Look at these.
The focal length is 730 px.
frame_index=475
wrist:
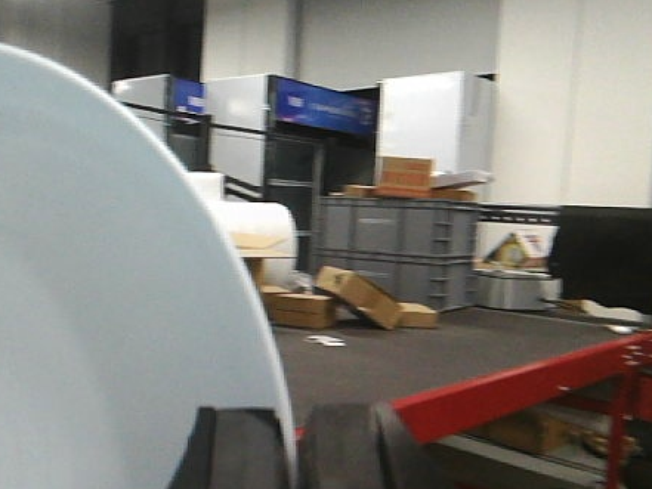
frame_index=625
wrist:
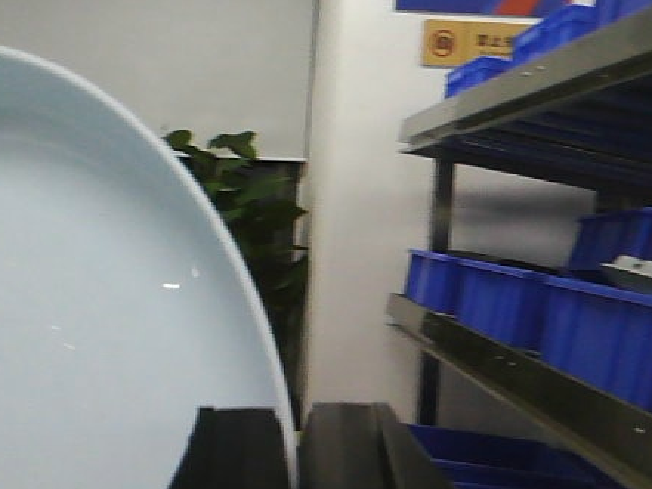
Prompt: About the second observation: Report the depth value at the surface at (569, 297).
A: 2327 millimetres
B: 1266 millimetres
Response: B

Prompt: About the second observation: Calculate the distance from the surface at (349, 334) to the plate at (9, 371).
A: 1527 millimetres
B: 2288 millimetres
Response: B

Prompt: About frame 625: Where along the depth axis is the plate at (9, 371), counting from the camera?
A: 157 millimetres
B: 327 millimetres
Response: A

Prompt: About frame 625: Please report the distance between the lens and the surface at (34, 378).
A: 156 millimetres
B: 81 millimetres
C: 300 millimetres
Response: A

